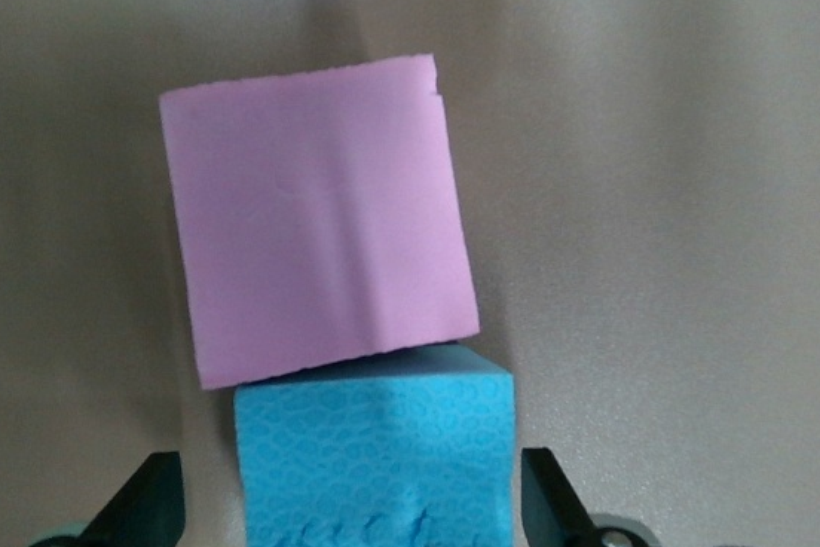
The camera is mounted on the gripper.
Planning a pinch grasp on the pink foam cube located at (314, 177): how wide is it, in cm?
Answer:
roughly 5.9 cm
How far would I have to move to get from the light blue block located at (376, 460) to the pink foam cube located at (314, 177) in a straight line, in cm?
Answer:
roughly 6.3 cm
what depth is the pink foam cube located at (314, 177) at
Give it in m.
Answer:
roughly 0.124 m
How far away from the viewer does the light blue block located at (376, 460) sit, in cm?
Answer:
roughly 12.5 cm
